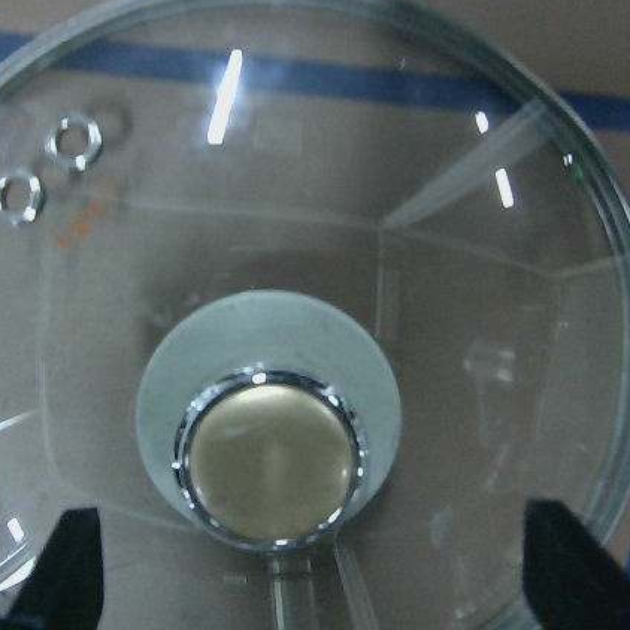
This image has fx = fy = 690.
The Euclidean distance from the gripper fingertips to the lid is 8.0 centimeters.
